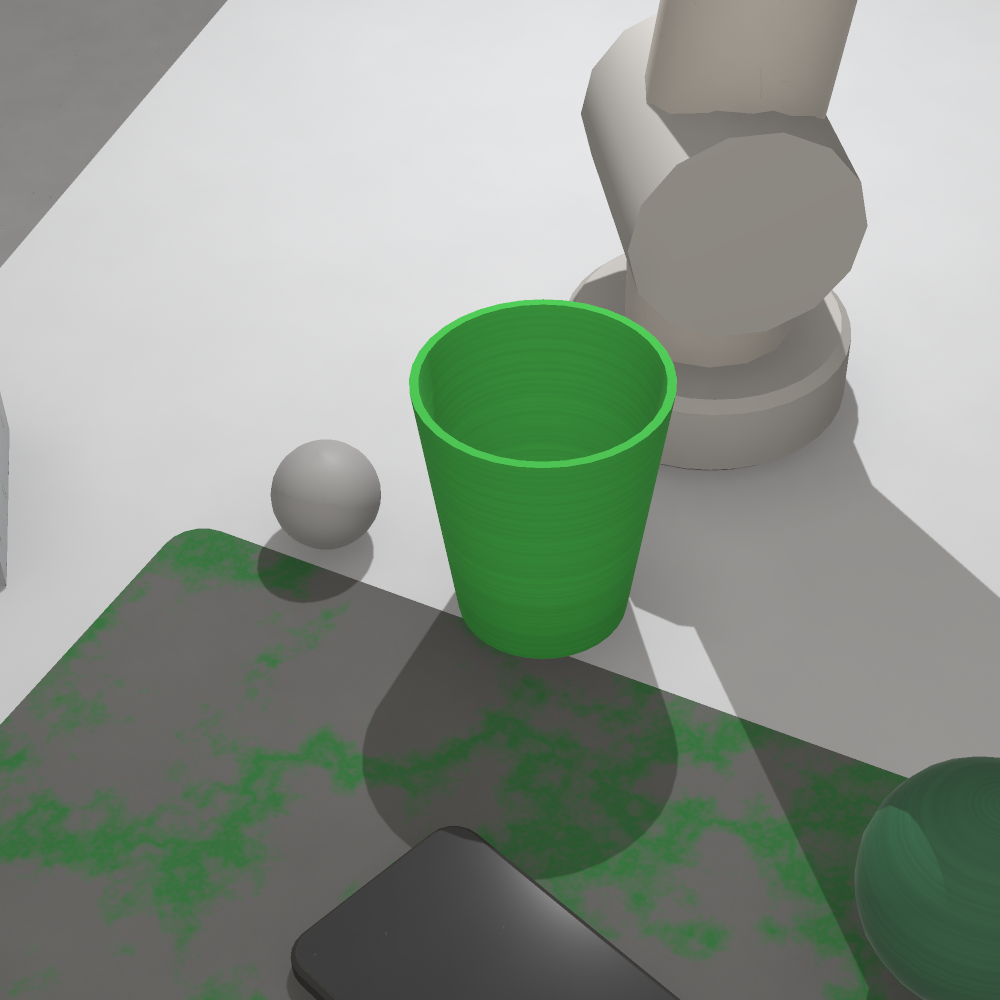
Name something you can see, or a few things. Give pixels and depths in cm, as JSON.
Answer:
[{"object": "ball", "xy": [325, 494], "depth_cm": 67.7}]

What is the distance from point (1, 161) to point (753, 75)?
181.2 cm

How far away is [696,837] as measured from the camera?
0.605 m

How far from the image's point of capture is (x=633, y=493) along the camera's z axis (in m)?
0.614

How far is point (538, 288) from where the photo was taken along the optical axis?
822 millimetres

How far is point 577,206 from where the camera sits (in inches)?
34.15

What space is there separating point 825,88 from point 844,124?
0.866 feet

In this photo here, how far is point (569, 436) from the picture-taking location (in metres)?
0.675

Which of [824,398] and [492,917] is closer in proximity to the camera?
[492,917]

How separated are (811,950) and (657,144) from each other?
273 millimetres

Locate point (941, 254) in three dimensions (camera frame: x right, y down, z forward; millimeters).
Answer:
(192, -107, 836)

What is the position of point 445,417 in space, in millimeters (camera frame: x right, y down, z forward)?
(-18, -28, 648)

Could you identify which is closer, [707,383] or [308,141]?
[707,383]

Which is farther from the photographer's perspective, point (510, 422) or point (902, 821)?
point (510, 422)

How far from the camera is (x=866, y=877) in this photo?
1.764ft

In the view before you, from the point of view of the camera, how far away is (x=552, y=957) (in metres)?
0.563

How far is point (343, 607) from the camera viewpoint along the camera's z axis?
0.682 m

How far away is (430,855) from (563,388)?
0.171 metres
